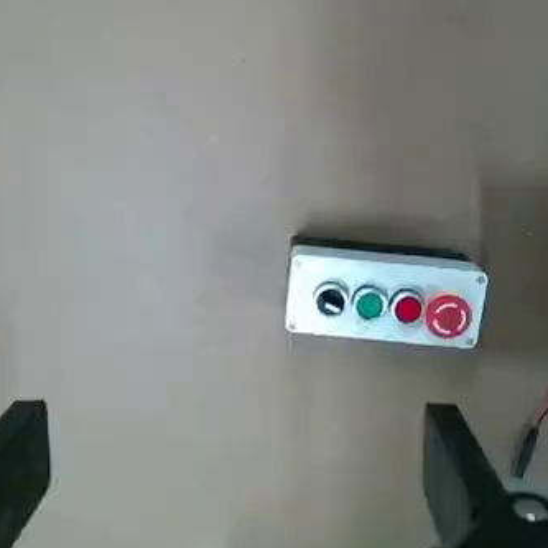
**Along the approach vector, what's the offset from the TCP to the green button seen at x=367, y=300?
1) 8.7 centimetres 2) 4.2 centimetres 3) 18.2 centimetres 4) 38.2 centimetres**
4)

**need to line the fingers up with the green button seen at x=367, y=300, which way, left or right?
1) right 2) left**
1)

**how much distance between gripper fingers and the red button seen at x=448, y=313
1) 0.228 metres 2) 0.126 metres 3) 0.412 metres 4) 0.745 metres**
3)

